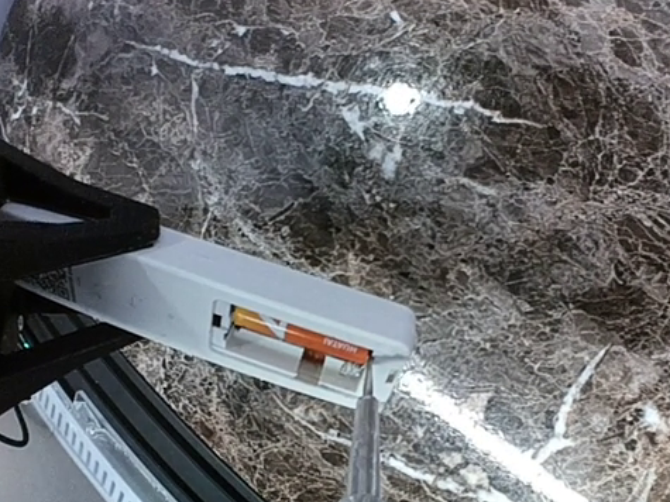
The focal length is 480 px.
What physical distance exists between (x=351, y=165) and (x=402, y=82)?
0.152ft

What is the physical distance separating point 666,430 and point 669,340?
0.040 metres

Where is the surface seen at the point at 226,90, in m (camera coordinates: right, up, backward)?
(-0.062, 0.091, -0.261)

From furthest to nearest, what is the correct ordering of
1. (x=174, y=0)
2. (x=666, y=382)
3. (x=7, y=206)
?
(x=174, y=0) > (x=666, y=382) > (x=7, y=206)

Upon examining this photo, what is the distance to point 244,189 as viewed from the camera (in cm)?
25.4

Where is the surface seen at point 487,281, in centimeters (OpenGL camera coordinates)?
(6.5, -1.2, -19.8)

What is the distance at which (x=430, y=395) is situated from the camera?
8.22 inches

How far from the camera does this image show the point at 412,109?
21.3 centimetres

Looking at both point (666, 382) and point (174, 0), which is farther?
point (174, 0)

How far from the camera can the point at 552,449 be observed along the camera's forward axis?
0.183 m

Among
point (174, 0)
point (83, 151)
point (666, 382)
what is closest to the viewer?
point (666, 382)

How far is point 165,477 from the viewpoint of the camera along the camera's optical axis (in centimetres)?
28.6

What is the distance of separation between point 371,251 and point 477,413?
8.8cm

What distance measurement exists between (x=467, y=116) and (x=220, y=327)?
0.448 feet

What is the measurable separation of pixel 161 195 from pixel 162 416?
0.458 feet

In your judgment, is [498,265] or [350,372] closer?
[350,372]

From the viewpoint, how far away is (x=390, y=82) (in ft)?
0.714

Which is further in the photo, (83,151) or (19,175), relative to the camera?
(83,151)

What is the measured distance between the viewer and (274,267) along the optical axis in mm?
148

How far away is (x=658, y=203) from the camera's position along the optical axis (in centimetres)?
16.6

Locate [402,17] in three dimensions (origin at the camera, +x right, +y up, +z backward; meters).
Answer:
(0.031, 0.114, -0.215)

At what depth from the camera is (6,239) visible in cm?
10.8

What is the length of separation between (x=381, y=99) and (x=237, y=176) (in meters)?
0.088
